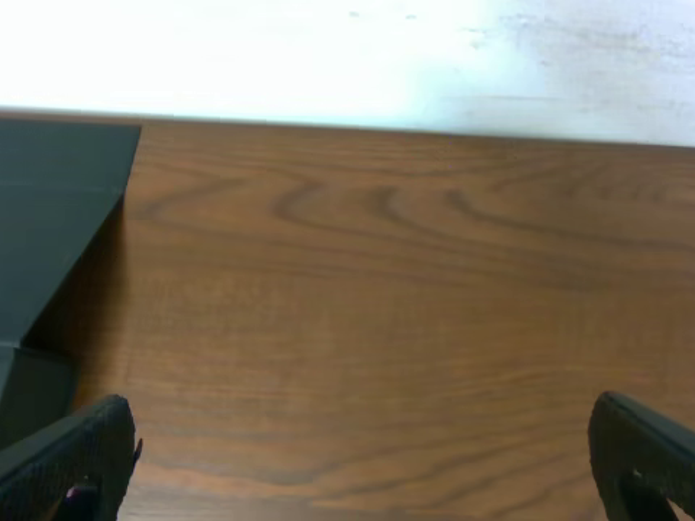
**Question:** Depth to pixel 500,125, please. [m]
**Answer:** The depth is 0.47 metres.

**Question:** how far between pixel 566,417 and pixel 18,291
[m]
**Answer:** Around 0.46 metres.

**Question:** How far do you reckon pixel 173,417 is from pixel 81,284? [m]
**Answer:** 0.15 metres

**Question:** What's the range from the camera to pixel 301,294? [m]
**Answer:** Around 0.43 metres.

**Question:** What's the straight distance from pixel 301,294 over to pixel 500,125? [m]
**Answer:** Around 0.26 metres, point to point.

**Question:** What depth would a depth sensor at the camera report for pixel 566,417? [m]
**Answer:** Depth: 0.39 metres.

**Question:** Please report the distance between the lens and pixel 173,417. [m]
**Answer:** It's 0.40 metres away.

